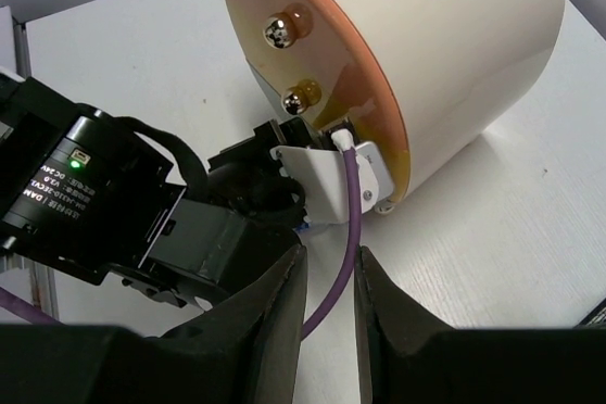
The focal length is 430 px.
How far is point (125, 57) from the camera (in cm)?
56.9
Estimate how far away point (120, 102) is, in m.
0.537
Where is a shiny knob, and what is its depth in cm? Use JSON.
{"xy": [280, 34], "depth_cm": 26.9}
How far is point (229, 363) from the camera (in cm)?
6.0
